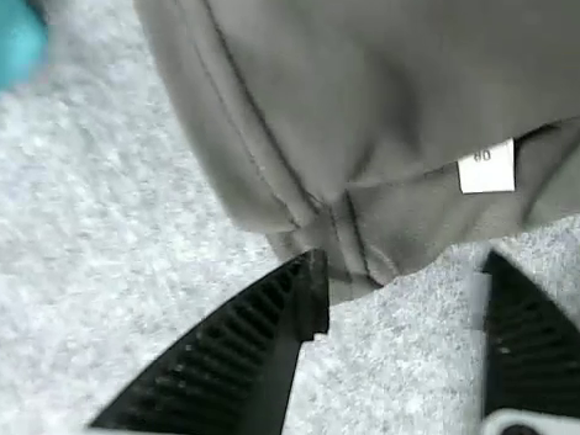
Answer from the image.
How far apart are the white tag @ [485, 168] and the olive shirt @ [401, 35] in real space, point to point? 1.8 inches
Jaw opening for the white tag? 0.7 inches
Guess how far the white tag is from the lens. 6.7 inches
